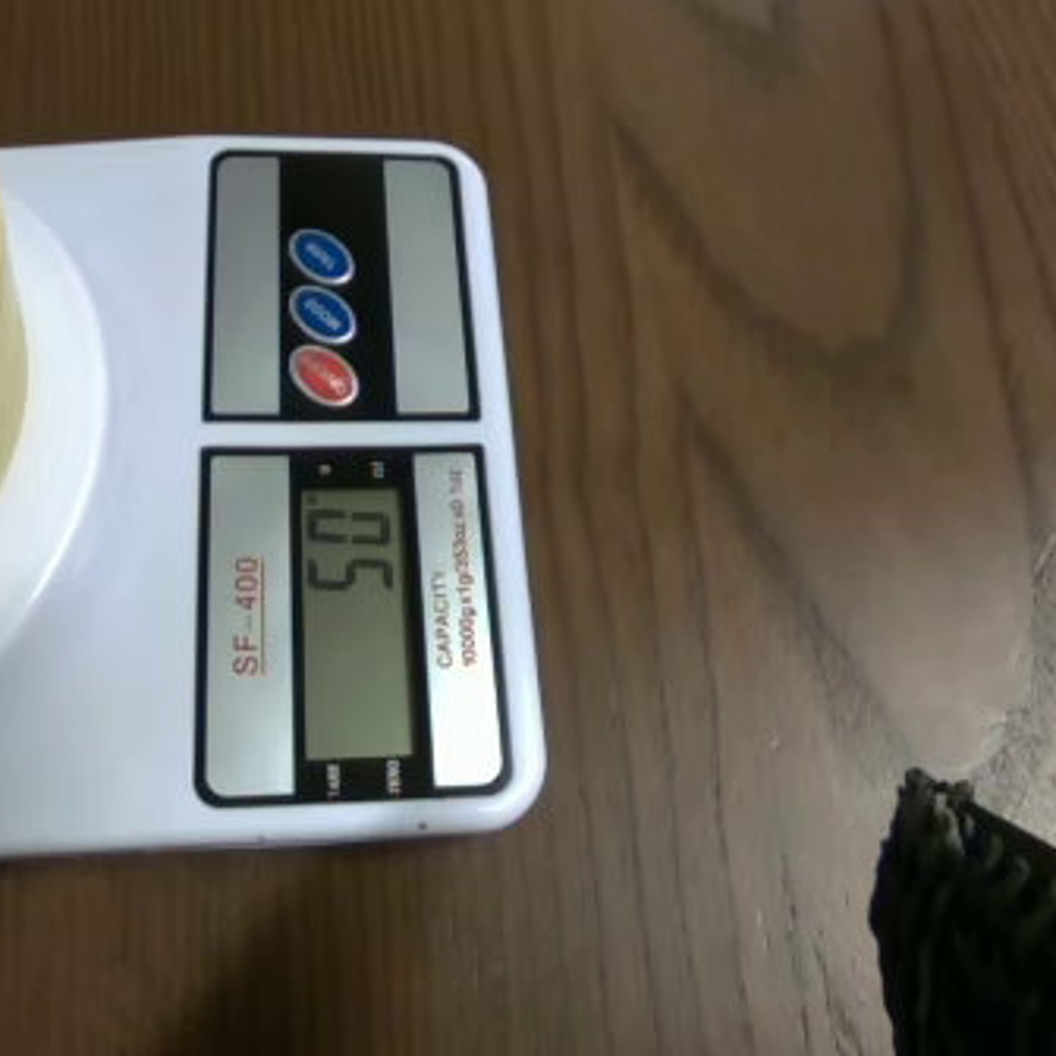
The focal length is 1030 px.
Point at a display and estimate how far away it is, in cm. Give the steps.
Pixel: (356, 567)
Edges: (356, 491), (356, 755)
Apparent span = 755 - 491 = 264 px
Real span: about 5.0 cm
Distance = focal length * real span / apparent span = 1030 * 5.0 / 264 = 19.5 cm
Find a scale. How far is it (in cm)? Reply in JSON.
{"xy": [202, 661], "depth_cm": 18.5}
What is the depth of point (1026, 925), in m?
0.078
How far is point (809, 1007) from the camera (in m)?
0.180
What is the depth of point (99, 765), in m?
0.177
